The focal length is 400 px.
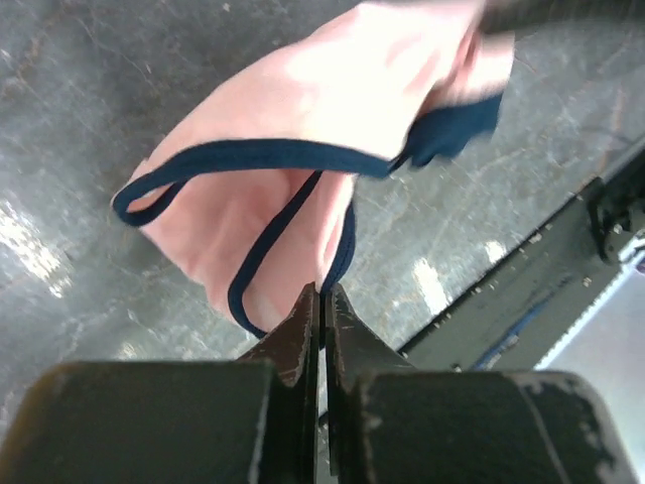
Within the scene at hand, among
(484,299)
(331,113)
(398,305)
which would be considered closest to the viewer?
(331,113)

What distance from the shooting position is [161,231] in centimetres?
17.5

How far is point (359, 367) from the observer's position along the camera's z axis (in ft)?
0.25

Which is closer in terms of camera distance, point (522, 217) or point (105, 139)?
point (105, 139)

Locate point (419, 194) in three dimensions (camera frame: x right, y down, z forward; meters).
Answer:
(0.058, -0.031, 0.249)

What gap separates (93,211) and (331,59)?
0.375 feet

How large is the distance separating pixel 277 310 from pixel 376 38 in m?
0.10

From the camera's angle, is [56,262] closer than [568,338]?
Yes

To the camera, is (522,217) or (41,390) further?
(522,217)

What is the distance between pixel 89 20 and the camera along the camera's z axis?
15.0 cm

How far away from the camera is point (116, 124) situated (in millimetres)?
161

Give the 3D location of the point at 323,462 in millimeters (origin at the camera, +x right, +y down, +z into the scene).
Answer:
(-3, 138, 248)

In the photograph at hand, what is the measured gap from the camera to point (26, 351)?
0.16 m

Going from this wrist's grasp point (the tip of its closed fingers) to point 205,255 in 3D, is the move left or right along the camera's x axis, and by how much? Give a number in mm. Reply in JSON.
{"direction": "left", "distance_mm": 55}

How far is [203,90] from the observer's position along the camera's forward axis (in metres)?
0.17

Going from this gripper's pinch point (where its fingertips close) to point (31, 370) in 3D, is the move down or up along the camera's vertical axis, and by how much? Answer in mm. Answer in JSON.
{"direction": "down", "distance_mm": 34}

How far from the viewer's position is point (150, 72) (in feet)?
0.54

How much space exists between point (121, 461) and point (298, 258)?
0.355ft

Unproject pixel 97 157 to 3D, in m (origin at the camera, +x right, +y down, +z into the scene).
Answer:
(-0.094, -0.035, 0.160)

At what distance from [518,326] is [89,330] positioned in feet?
1.00

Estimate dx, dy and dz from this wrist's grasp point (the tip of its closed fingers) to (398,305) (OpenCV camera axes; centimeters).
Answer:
(4.8, 2.1, 10.8)

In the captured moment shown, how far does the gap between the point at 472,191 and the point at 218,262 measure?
17.9 cm

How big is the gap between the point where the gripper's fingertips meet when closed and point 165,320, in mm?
85

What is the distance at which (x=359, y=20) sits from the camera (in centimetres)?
12.9

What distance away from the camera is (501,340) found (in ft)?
1.04

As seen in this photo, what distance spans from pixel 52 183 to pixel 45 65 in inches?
1.72

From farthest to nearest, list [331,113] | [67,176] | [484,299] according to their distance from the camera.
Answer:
[484,299] > [67,176] > [331,113]
